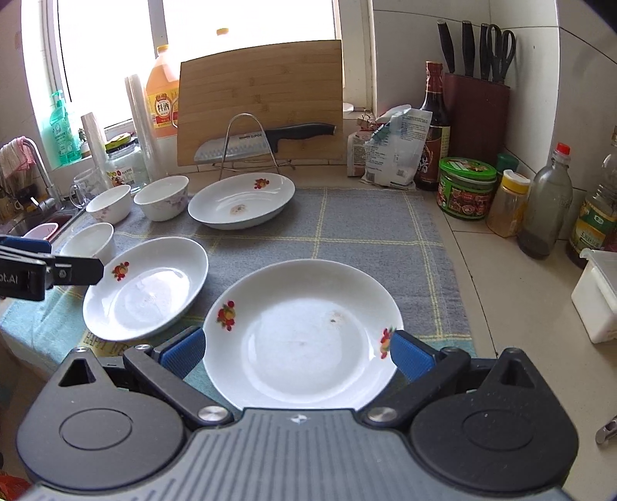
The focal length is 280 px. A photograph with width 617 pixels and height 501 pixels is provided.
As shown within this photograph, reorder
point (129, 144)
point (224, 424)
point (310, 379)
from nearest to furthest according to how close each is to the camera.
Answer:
point (224, 424), point (310, 379), point (129, 144)

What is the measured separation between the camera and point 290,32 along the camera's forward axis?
56.6 cm

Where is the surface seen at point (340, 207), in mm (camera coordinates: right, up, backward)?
(70, 94, -469)

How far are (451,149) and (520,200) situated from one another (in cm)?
17.2

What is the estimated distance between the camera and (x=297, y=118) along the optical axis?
498 mm

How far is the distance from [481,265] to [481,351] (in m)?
0.142

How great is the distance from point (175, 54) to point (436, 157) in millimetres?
655

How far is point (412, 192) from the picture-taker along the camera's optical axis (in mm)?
487

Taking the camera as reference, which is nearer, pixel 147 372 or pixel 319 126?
pixel 147 372

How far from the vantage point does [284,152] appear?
52.4cm

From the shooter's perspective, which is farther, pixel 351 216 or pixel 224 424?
pixel 351 216

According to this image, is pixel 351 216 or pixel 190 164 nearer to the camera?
pixel 351 216

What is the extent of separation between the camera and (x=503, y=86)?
0.326 meters

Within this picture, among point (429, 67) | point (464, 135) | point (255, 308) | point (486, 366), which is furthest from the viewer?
point (464, 135)

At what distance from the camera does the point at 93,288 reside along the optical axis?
0.320 meters

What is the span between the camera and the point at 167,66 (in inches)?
20.83

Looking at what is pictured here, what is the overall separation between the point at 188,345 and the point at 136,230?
18.11 inches

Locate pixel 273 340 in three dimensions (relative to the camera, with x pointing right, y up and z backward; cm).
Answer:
(-2.4, -7.5, -27.5)

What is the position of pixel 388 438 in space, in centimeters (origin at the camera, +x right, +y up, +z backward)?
(1.8, -3.5, -4.8)

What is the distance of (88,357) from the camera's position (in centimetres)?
7.2

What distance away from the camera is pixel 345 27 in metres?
0.486

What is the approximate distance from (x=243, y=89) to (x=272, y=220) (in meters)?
0.294

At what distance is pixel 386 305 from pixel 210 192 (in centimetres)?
38.8
